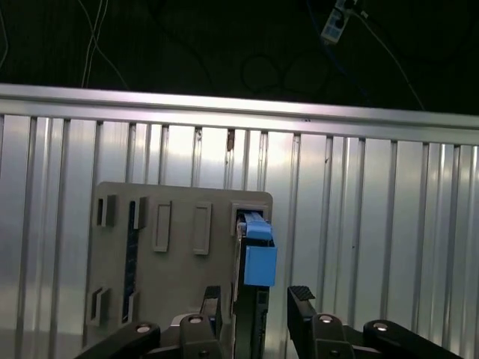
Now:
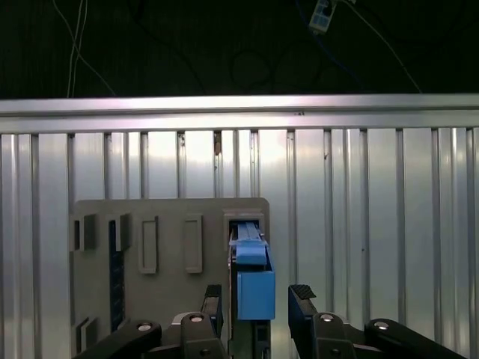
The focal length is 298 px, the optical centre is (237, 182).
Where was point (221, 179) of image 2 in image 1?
[231, 173]
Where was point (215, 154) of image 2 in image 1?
[228, 150]
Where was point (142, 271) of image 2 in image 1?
[155, 249]
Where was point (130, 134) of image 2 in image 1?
[153, 126]
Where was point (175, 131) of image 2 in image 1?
[193, 126]
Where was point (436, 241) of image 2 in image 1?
[420, 244]
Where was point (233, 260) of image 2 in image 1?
[243, 236]
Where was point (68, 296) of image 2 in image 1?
[85, 267]
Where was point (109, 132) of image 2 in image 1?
[134, 122]
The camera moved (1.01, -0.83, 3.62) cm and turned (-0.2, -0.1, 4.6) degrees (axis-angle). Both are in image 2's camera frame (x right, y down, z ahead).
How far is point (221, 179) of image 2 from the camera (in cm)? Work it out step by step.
Same point in image 1: (231, 173)
Lens distortion: small
Without the rotation = (231, 173) rotated by (0.2, 0.1, -4.6) degrees = (231, 172)
Shift in x = 231 - 221 = 10 px
Pixels from centre = 231 - 237 = -6 px
Depth = (focal length × move right - pixels from centre × move ahead) / shift = (298 × 1.01 - (-6) × 3.62) / 10 = (300.98 - (-21.72)) / 10 = 322.7 / 10 = 32.3 cm
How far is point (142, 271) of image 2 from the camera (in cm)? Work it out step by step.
Same point in image 1: (155, 249)
Lens distortion: small
Without the rotation = (155, 249) rotated by (0.2, 0.1, -4.6) degrees = (161, 254)
Shift in x = 161 - 142 = 19 px
Pixels from centre = 161 - 237 = -76 px
Depth = (focal length × move right - pixels from centre × move ahead) / shift = (298 × 1.01 - (-76) × 3.62) / 19 = (300.98 - (-275.12)) / 19 = 576.1 / 19 = 30.3 cm
